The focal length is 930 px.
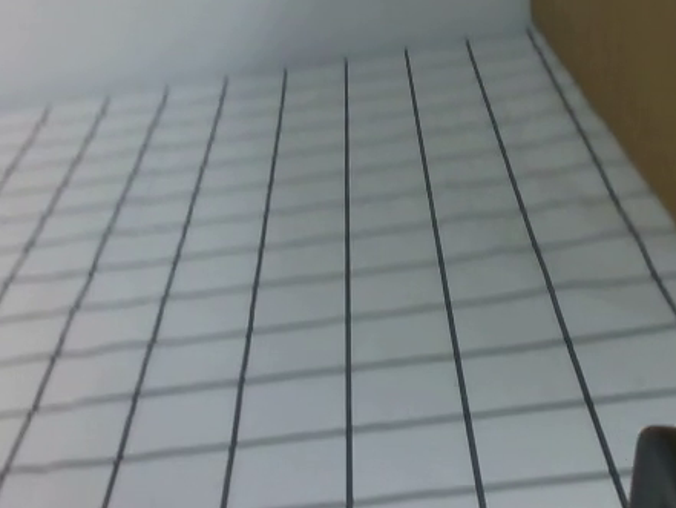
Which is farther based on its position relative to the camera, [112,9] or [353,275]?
[112,9]

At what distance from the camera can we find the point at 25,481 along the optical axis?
1.223ft

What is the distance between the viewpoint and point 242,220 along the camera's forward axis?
1.755 feet

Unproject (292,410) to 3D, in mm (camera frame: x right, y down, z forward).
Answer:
(-19, 65, 382)

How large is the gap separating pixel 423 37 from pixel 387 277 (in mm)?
330

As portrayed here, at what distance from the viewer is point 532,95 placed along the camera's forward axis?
0.616m

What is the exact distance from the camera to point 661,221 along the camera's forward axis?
1.501 feet

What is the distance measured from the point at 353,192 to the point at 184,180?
11.9 centimetres

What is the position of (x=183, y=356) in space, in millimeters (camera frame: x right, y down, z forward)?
(-71, 47, 428)

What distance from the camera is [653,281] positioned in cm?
41.6

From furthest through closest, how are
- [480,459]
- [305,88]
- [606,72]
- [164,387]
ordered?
[305,88]
[606,72]
[164,387]
[480,459]

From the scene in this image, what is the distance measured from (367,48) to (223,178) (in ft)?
0.686

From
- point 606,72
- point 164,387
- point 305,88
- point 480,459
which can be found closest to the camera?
point 480,459

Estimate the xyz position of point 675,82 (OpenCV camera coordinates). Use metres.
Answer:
(0.151, -0.077, 0.420)

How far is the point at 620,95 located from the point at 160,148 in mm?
307

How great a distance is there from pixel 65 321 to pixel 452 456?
0.225 metres

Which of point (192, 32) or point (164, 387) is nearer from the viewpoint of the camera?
point (164, 387)

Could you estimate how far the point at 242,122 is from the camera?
0.662m

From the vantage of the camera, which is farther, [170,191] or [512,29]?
[512,29]

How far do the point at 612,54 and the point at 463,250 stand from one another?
0.148 meters

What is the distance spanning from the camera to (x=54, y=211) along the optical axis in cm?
58.8

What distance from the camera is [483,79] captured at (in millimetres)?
657

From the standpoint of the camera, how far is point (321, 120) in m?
0.641
